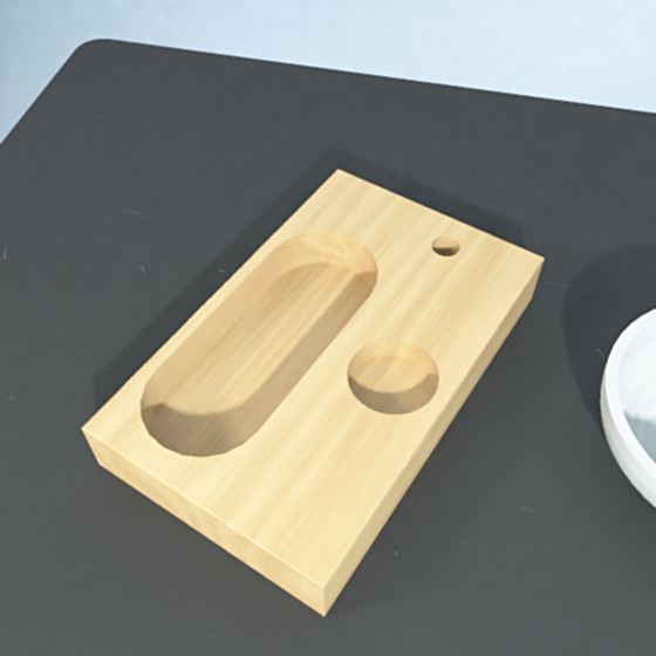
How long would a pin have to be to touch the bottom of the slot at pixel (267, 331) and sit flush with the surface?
2.1 centimeters
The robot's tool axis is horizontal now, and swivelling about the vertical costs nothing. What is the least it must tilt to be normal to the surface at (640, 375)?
36 degrees
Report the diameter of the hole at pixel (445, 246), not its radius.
1.3 centimeters
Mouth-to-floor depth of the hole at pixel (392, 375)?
1.2 centimeters
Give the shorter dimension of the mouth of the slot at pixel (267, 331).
5.0 centimeters
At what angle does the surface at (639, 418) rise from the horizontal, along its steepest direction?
40 degrees
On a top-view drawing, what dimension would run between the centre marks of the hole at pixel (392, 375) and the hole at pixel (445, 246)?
7.5 centimeters
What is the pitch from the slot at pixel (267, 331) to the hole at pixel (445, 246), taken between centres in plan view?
9.1 centimeters
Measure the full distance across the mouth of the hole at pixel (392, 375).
3.6 centimeters
